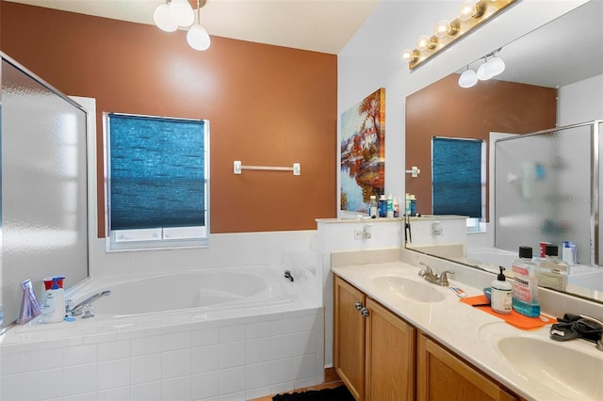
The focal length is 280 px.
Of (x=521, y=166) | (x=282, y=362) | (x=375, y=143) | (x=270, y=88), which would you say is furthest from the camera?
(x=270, y=88)

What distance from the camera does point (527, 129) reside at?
1.18 m

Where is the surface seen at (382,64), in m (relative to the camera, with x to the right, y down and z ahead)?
(0.64, -1.07, 2.17)

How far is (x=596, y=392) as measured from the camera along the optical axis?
750 mm

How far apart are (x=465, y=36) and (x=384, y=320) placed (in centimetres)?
154

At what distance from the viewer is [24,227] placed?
1.72 metres

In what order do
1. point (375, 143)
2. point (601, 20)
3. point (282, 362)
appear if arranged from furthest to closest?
point (375, 143)
point (282, 362)
point (601, 20)

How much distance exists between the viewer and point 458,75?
1.54 meters

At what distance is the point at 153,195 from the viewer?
257 cm

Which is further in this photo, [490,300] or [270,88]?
[270,88]

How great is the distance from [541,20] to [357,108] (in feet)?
4.77

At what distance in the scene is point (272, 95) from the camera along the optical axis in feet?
9.39

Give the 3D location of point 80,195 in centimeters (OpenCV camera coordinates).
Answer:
(-186, -4, 232)

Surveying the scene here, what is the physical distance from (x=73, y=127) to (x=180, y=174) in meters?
0.87

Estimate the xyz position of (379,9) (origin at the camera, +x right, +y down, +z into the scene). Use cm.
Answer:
(63, -154, 222)

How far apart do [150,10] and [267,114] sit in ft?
4.22

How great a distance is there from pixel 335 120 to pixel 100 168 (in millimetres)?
2329

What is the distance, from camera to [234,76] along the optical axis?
2.76 metres

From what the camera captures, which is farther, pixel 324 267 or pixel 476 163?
pixel 324 267

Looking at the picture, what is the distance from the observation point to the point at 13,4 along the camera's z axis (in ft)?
7.42

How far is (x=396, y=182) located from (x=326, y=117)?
1327 millimetres

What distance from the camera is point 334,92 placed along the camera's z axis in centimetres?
303
